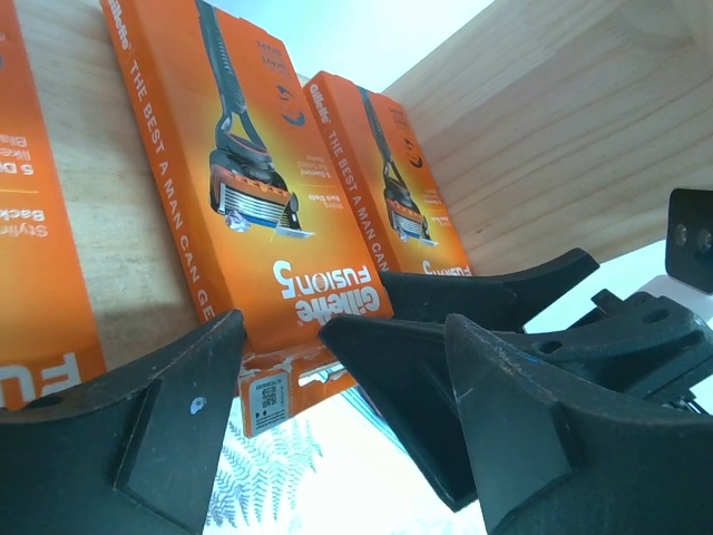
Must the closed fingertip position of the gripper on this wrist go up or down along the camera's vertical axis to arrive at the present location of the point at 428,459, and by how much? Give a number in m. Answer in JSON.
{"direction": "down", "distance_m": 0.050}

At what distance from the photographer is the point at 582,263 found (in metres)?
0.218

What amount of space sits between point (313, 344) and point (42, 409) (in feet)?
0.368

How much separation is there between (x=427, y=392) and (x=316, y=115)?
195 mm

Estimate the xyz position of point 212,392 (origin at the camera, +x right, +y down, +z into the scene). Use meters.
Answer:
(-0.037, 0.033, 0.119)

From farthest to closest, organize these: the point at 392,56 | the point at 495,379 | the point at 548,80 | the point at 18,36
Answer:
the point at 392,56 > the point at 548,80 > the point at 18,36 > the point at 495,379

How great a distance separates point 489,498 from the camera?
0.347 feet

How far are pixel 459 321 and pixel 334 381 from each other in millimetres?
74

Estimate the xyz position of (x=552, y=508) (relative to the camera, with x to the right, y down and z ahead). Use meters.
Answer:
(0.035, 0.041, 0.074)

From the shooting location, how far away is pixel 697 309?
0.563 feet

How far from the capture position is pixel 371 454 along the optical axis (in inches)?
20.42

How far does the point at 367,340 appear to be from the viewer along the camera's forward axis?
164 millimetres

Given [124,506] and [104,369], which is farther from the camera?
[104,369]

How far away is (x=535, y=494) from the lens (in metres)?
0.080

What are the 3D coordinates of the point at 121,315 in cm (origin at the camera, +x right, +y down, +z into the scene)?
(-7.7, 1.5, 14.7)

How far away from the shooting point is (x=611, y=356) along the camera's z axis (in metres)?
0.131

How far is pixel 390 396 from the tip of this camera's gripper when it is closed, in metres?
0.037

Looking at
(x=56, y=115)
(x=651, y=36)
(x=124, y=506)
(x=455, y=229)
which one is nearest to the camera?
(x=124, y=506)

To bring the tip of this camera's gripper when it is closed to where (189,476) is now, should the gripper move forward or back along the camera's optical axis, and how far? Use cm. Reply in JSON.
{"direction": "back", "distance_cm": 4.6}

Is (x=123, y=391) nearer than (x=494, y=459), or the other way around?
(x=123, y=391)

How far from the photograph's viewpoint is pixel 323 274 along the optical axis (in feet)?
0.631

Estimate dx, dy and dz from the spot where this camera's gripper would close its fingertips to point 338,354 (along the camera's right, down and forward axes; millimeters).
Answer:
(-2, 14, 19)

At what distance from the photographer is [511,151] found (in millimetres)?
308

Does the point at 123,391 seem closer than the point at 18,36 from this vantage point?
Yes

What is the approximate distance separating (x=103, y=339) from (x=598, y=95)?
304 millimetres

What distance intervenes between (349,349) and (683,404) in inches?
4.24

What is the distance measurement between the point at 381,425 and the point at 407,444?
409mm
